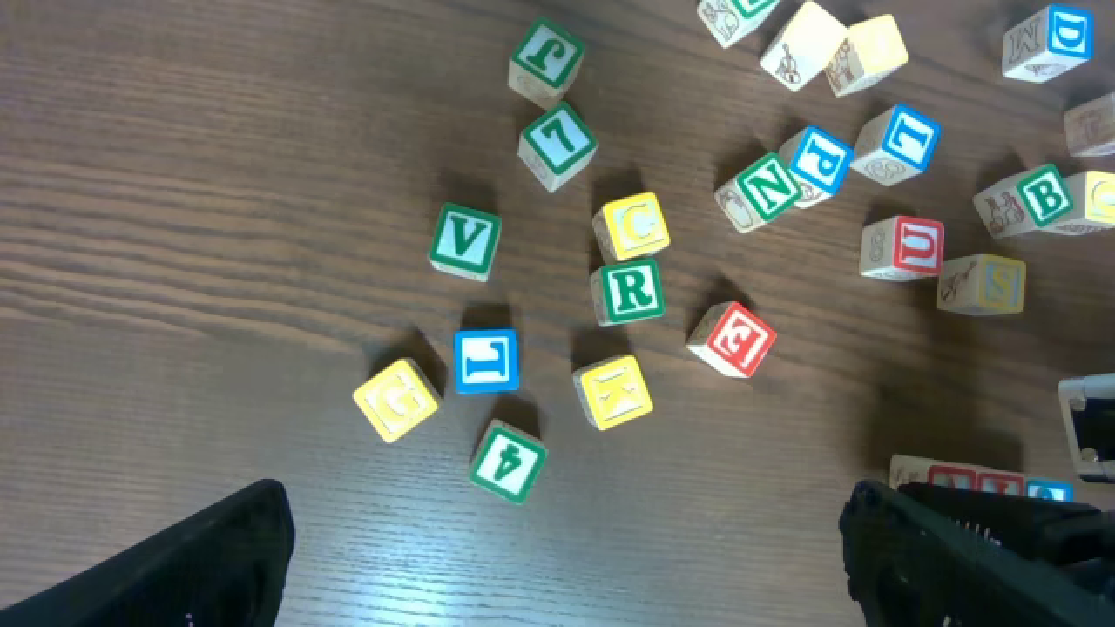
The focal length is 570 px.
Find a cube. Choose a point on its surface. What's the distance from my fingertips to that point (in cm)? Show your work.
Where the fingertips would meet: at (556, 514), depth: about 9.5 cm
Cube: at (396, 399), depth: about 27.1 cm
Ahead = object depth - fingertip depth = 27.1 - 9.5 = 17.6 cm
Right of the fingertips: about -7.9 cm
Down from the fingertips: about 0.7 cm
Straight-line distance = sqrt(ahead^2 + right^2 + down^2) = sqrt(17.6^2 + (-7.9)^2 + 0.7^2) = 19.3 cm
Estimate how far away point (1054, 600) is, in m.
0.06
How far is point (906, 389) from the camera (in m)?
0.34
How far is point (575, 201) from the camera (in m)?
0.32
